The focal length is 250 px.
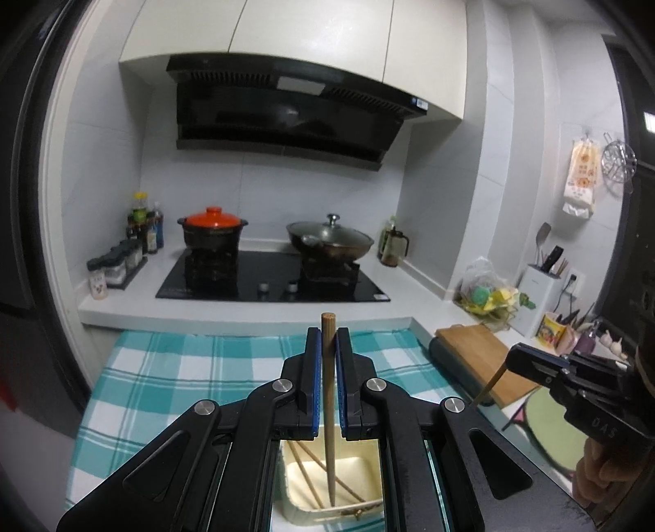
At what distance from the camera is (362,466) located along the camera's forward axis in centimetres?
33.3

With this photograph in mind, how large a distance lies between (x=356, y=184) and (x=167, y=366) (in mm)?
1048

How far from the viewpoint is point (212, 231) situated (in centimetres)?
71.6

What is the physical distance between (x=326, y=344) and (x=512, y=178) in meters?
1.061

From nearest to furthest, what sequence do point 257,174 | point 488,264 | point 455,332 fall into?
point 455,332 → point 488,264 → point 257,174

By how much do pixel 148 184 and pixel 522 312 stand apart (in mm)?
1597

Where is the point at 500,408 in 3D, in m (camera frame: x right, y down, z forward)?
(0.384, 0.302, 0.396)

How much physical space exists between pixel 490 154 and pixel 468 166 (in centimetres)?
10.7

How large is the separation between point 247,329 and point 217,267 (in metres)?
0.287

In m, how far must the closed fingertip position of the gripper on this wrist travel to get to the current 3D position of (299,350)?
0.513

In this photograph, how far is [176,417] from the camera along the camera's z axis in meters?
0.351

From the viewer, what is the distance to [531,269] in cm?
69.4

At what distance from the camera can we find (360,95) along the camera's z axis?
2.283 ft

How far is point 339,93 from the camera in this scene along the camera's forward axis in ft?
2.299

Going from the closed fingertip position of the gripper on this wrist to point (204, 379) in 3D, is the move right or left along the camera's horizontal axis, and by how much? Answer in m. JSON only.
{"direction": "left", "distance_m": 0.257}

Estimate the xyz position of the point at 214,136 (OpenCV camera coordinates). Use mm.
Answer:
(-424, -512, 797)

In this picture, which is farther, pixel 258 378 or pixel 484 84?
pixel 484 84

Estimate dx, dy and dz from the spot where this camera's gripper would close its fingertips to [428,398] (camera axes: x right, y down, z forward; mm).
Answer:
(242, 264, 373)

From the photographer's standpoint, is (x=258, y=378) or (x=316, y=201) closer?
(x=258, y=378)

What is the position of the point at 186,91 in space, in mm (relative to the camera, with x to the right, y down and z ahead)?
(-473, -613, 599)

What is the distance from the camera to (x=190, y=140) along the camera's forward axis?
0.778 metres

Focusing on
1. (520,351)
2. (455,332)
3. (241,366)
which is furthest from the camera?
(455,332)

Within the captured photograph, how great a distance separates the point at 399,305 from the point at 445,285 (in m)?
0.239

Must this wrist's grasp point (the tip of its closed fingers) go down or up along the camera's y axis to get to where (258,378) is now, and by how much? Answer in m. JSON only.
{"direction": "down", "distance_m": 0.197}

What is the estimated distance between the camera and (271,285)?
2.611 ft

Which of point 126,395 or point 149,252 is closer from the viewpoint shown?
point 126,395

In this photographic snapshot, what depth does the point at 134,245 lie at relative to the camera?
686mm
